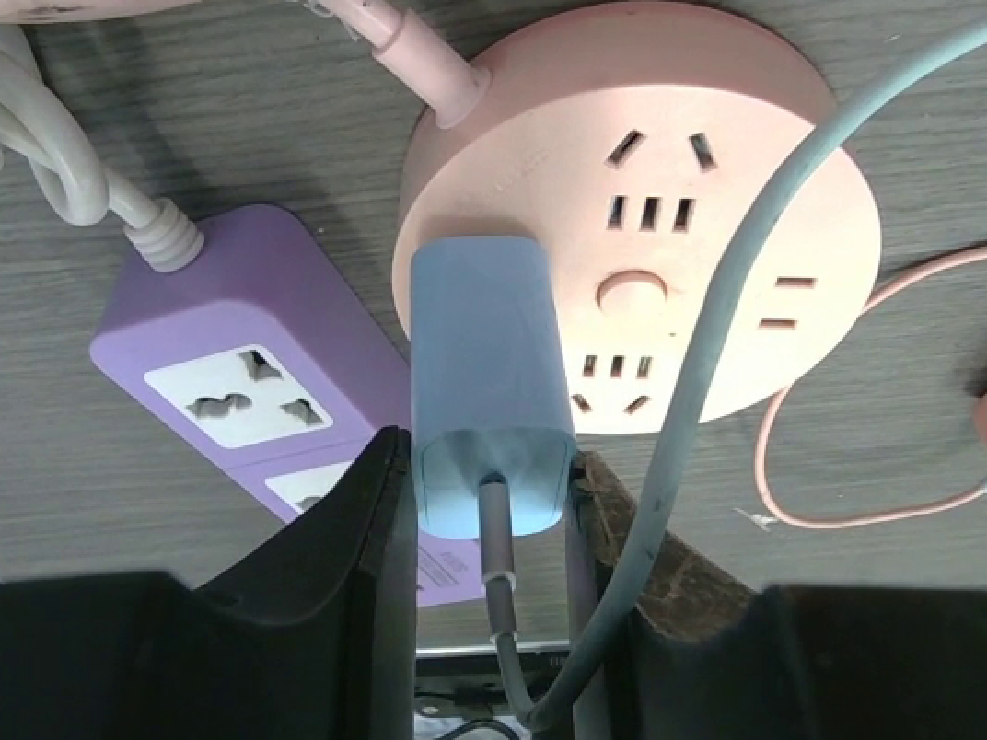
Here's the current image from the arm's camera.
(1) Which side of the round pink socket hub at column 650, row 107 would I tap, left or right as seen in the image, to move it closer to the purple two-outlet power strip at column 238, row 343?
Solution: Right
(2) Would pushing the round pink socket hub at column 650, row 107 away from the purple two-outlet power strip at column 238, row 343 send it rightward in this image?
Solution: Yes
